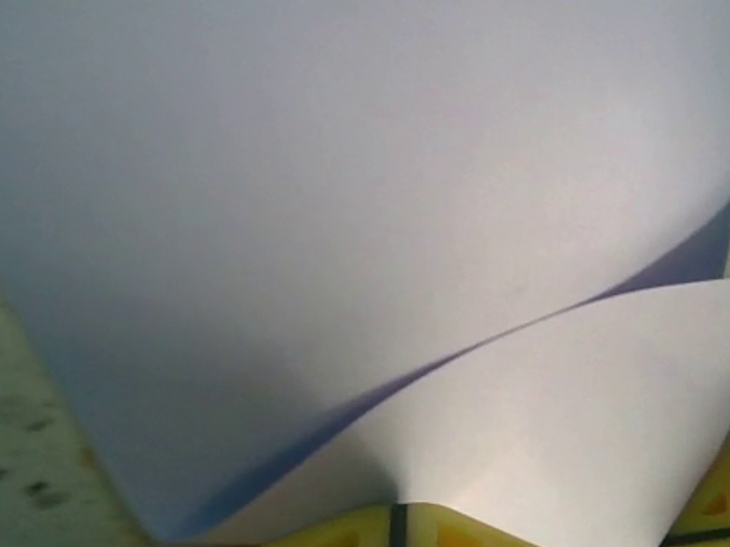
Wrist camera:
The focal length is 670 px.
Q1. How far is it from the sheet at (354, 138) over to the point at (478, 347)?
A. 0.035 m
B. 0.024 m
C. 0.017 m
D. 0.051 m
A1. A. 0.035 m

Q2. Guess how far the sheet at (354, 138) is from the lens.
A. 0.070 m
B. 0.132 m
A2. A. 0.070 m

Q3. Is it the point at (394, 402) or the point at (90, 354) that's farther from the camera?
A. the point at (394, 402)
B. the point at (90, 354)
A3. A. the point at (394, 402)

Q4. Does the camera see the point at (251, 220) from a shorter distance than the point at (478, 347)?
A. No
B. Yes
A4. B. Yes

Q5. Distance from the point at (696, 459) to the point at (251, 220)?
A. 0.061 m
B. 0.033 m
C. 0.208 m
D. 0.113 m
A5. D. 0.113 m

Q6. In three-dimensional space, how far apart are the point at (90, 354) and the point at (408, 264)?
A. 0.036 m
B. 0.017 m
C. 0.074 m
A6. A. 0.036 m

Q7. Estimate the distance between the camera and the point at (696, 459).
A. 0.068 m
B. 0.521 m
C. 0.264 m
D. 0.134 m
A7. D. 0.134 m

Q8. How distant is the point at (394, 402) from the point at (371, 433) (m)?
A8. 0.005 m

